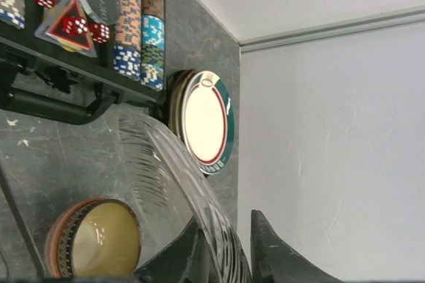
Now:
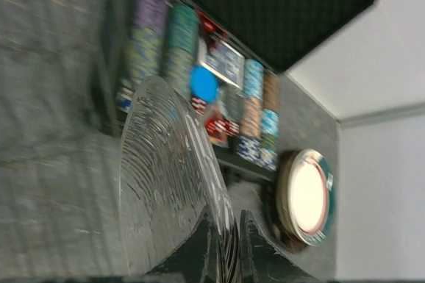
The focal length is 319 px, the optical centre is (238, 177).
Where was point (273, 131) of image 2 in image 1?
[157, 42]
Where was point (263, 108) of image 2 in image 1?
[143, 11]
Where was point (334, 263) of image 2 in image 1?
[236, 194]
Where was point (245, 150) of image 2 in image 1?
[123, 63]
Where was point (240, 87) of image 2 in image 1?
out of view
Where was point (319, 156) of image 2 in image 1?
[217, 79]
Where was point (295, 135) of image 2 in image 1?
[191, 55]
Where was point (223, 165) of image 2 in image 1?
[94, 80]
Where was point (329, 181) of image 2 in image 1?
[228, 107]
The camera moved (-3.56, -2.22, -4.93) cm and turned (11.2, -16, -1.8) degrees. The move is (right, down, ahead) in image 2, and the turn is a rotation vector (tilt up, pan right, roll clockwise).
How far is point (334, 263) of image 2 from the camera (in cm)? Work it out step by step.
Match in image 1: (236, 194)
Lens distortion: small
With the camera's turn undone = (236, 194) rotated by (-11.2, 16, 1.8) degrees = (327, 262)
Parallax in x = 327 - 334 = -7 px, too small to triangulate
Depth ≈ 87.6 cm
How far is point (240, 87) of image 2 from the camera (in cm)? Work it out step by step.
Match in image 1: out of view, so can't triangulate
Depth ≈ 50.9 cm
